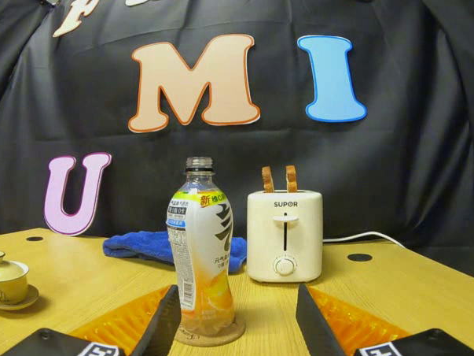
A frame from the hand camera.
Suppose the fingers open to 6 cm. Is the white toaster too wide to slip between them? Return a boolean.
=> true
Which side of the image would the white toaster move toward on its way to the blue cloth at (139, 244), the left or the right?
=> left
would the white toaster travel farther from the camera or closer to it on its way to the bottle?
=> closer
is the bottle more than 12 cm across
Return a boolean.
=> false
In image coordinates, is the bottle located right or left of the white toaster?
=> left
